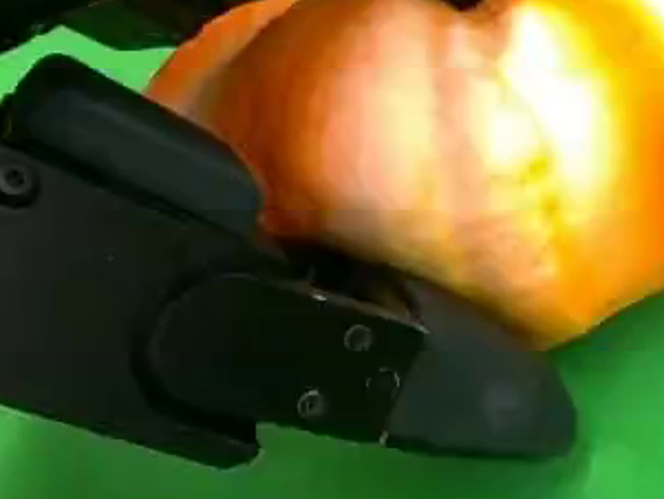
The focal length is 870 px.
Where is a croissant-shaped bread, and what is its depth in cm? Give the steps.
Position in the image: (530, 149)
Edges: (464, 11), (494, 310)
Size in the image = √((494 - 464)² + (310 - 11)²) = 301 px
Physical size ≈ 4.0 cm
Depth = focal length × physical size / size in the image = 870 × 4.0 / 301 = 11.6 cm
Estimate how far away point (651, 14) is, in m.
0.12
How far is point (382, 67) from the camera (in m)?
0.11
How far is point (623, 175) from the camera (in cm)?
11.6
